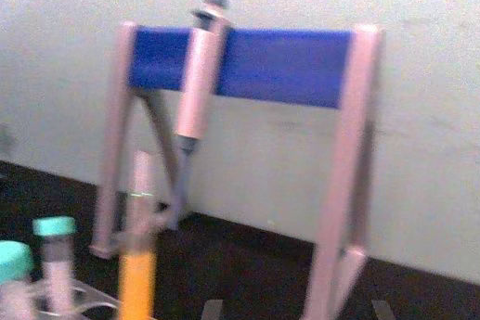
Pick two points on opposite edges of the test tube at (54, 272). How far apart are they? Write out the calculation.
Real size ≈ 6.7 cm
Opposite edges: (54, 217), (54, 312)
Size in the image = 312 − 217 = 95 px
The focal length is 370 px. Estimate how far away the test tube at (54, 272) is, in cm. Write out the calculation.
Depth = focal length × real size / size in the image = 370 × 6.7 / 95 = 26.1 cm
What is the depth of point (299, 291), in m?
0.40
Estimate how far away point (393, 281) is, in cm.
42.8
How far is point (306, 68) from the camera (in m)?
0.33
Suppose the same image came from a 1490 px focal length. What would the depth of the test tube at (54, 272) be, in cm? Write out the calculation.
Depth = focal length × real size / size in the image = 1490 × 6.7 / 95 = 105.1 cm
